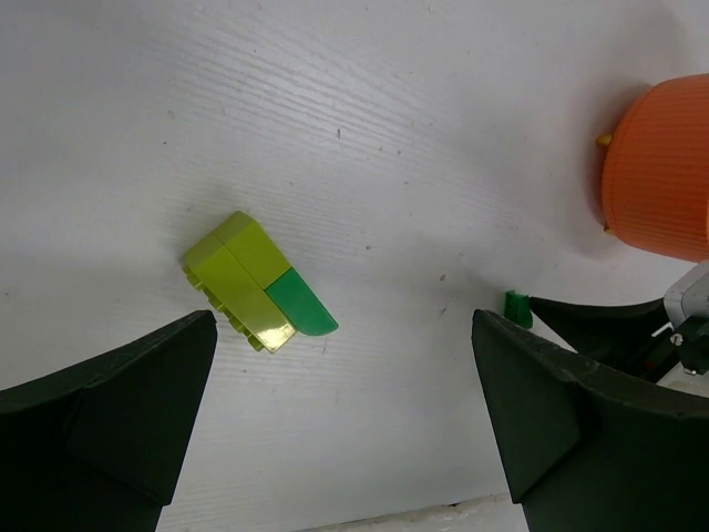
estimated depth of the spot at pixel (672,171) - 0.307 m
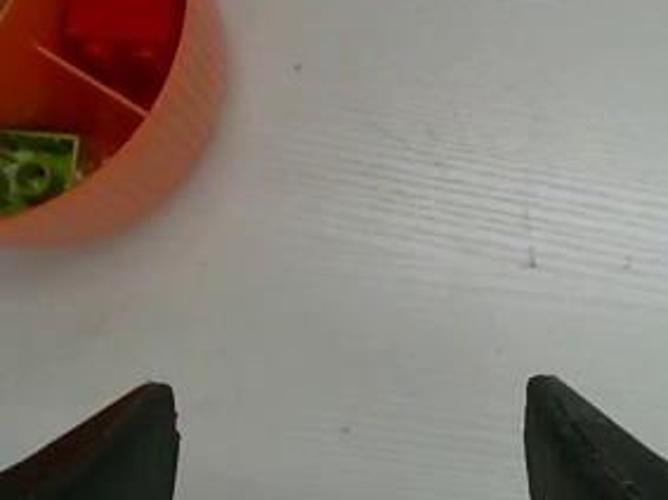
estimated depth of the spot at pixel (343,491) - 0.366 m
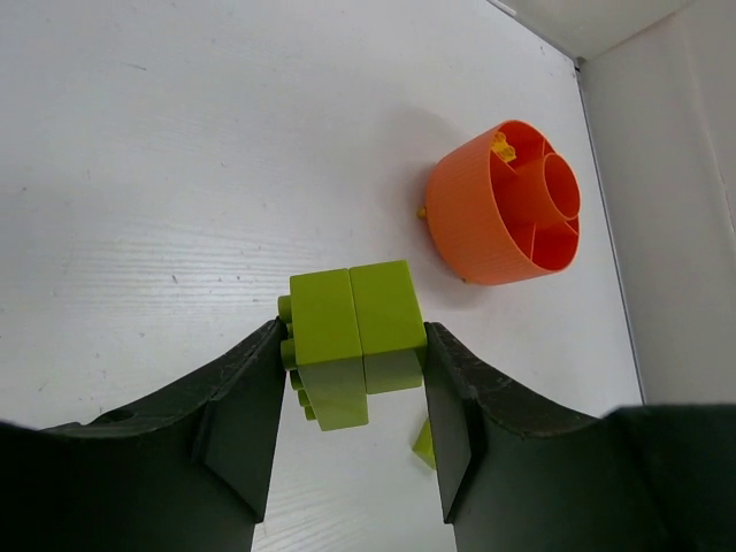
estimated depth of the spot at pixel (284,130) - 0.370 m
